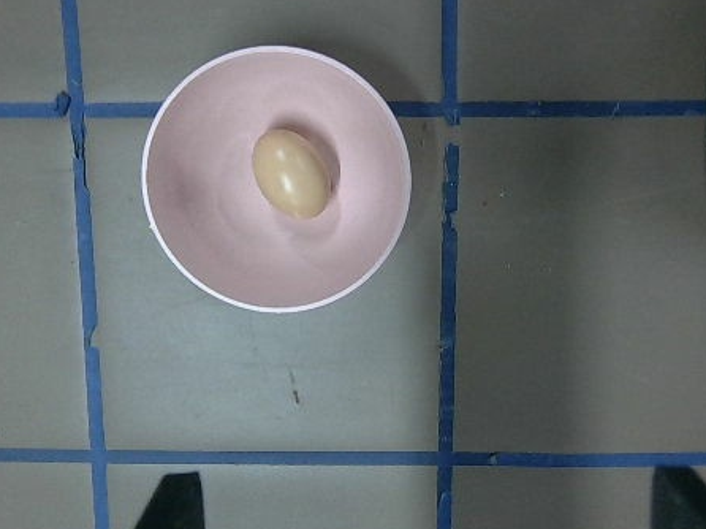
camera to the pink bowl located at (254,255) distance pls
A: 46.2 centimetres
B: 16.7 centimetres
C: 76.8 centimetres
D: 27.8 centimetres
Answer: A
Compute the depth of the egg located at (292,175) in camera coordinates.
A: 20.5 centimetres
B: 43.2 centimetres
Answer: B
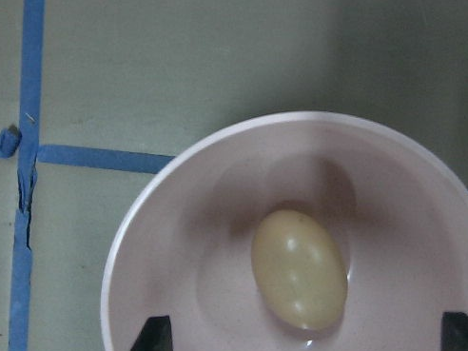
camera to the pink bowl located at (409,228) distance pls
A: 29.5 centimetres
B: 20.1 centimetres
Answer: B
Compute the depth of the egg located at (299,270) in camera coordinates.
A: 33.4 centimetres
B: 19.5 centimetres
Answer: B
